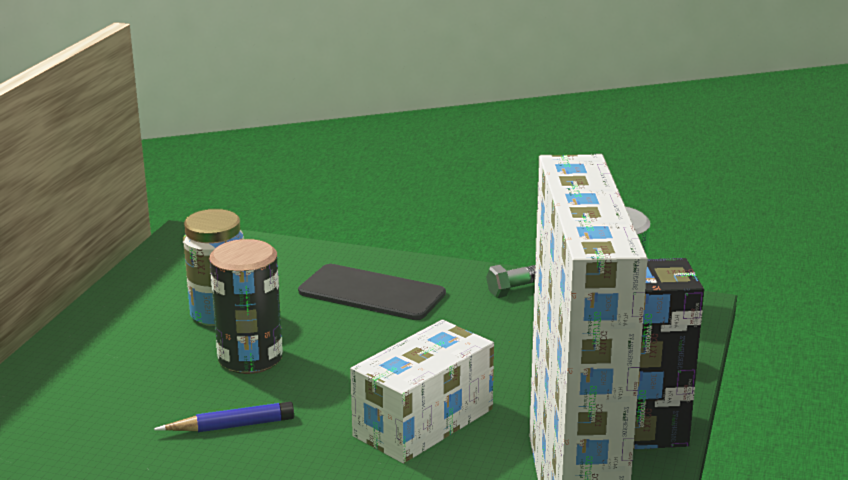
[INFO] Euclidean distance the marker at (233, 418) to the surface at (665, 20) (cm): 307
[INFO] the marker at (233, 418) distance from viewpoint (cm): 124
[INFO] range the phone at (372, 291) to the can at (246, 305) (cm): 21
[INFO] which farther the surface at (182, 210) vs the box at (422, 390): surface at (182, 210)
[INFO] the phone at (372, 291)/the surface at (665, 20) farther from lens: surface at (665, 20)
